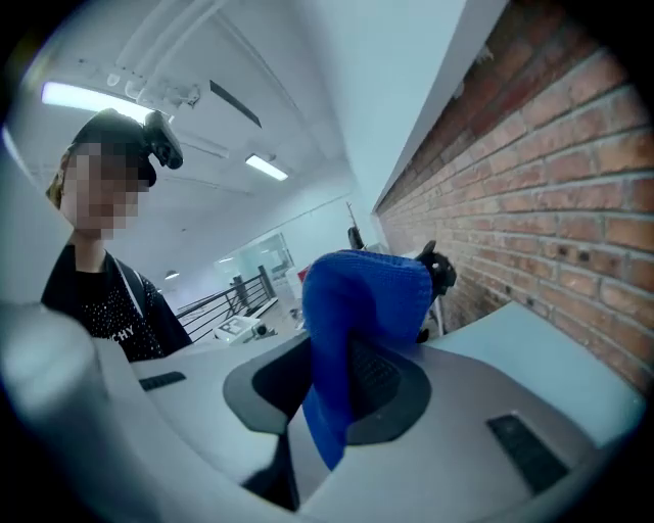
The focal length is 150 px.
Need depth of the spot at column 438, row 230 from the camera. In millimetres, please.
roughly 845 millimetres
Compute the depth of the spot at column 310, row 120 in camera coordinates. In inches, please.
roughly 81.7 inches
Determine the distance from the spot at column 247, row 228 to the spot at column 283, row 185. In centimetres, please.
roughly 181.1 centimetres
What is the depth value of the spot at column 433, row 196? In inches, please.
roughly 29.6 inches
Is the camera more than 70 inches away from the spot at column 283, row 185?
yep
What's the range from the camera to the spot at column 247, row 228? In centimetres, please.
roughly 460.8 centimetres
